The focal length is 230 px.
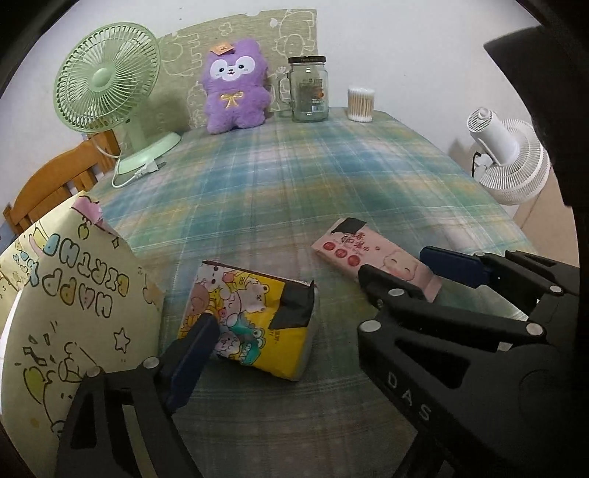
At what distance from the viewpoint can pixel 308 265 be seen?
0.523 feet

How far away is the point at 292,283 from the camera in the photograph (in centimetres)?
11.5

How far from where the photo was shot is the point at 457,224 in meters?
0.179

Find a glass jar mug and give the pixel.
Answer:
(309, 91)

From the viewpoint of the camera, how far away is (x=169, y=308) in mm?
141

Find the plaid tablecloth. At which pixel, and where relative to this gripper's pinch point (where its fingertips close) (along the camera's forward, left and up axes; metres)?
(295,176), offset (0.112, 0.002, 0.125)

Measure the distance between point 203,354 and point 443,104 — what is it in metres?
0.765

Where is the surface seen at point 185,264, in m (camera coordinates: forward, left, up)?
(0.167, 0.090, -0.006)

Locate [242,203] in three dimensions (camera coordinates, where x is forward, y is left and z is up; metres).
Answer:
(0.215, 0.054, 0.053)

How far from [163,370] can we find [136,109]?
17.28 inches

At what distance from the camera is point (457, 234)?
171 millimetres

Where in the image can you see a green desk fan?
(106,81)

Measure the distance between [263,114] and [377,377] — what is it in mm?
484

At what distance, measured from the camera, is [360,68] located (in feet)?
1.273

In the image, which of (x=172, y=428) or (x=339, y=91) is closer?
(x=172, y=428)

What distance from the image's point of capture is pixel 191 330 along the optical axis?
89 millimetres

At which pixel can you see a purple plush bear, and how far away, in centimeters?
[235,88], 33.1 centimeters

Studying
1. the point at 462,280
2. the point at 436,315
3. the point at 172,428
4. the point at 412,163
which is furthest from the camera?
the point at 412,163

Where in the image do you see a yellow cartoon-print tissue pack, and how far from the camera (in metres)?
(254, 323), 0.108 metres

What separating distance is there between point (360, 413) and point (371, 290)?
67 mm

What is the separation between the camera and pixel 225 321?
0.112 metres

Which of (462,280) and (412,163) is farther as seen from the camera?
(412,163)

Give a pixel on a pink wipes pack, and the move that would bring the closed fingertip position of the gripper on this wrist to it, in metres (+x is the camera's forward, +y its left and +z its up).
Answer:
[372,257], offset (0.015, -0.050, 0.034)
